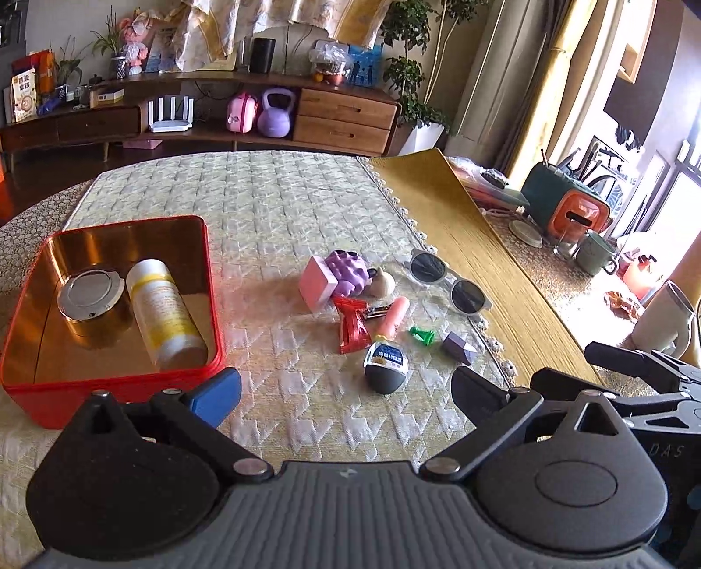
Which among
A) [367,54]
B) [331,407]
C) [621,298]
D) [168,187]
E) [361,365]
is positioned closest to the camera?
[331,407]

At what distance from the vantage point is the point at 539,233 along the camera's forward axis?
25.19 inches

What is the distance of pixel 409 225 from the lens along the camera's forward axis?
0.500 metres

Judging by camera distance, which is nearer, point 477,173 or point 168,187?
point 168,187

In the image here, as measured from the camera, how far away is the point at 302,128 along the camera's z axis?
1.519 metres

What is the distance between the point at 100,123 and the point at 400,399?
6.333 ft

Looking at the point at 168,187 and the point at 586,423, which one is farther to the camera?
the point at 168,187

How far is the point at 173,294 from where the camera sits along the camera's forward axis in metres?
0.239

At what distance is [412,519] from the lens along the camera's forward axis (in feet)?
0.147

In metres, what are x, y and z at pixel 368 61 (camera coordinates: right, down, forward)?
(0.125, -1.333, 1.558)

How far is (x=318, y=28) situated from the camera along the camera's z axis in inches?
55.02

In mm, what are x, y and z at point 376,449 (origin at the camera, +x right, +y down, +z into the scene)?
(23, 123, 236)

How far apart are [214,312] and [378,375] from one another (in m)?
0.144

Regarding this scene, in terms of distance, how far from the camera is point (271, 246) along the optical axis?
0.390 meters

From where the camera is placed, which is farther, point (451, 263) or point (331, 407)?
point (451, 263)

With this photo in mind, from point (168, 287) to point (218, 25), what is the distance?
1.756 metres

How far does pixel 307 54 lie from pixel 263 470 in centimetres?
202.5

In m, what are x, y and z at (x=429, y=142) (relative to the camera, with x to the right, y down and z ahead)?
(0.472, -0.863, 1.711)

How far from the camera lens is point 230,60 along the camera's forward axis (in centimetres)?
137.4

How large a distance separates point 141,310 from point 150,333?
2.6cm

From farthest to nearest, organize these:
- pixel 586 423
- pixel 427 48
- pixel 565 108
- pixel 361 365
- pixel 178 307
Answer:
pixel 427 48, pixel 565 108, pixel 361 365, pixel 178 307, pixel 586 423

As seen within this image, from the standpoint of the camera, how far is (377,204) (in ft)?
1.746

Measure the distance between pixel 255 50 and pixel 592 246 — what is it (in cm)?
178.3
